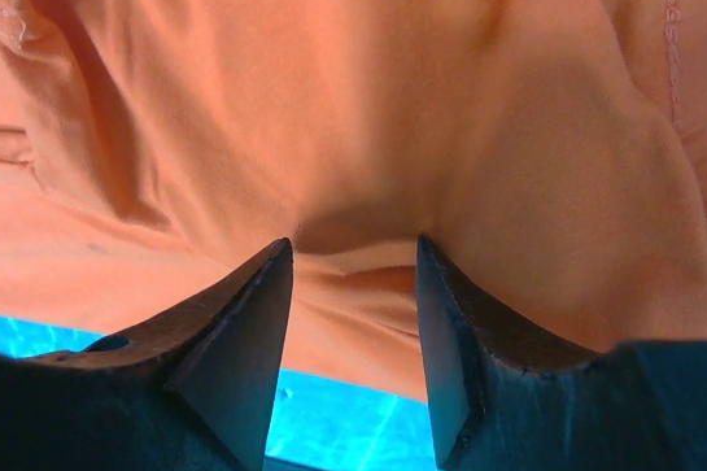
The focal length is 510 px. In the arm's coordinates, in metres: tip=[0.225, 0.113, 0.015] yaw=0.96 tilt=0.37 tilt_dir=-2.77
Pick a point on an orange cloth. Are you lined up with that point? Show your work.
Orange cloth: at (200, 70)
Spot straight below the gripper: (352, 251)
Error right in the image ≈ -0.041 m
Error up in the image ≈ 0.050 m
Image right, in the arm's axes = (cos(yaw), sin(yaw)) = (cos(0.96), sin(0.96)) = (0.574, 0.819)
Image up, in the arm's axes = (-sin(yaw), cos(yaw)) = (-0.819, 0.574)
Move = error right × image right + error up × image up = -0.041 × (0.574, 0.819) + 0.050 × (-0.819, 0.574) = (-0.064, -0.005) m
Goal = tip + move = (0.225, 0.113) + (-0.064, -0.005) = (0.161, 0.108) m
Length of the move = √((-0.064)² + (-0.005)²) = 0.064 m
Lined up (within 0.02 m)? 0.064 ≥ 0.02, so no
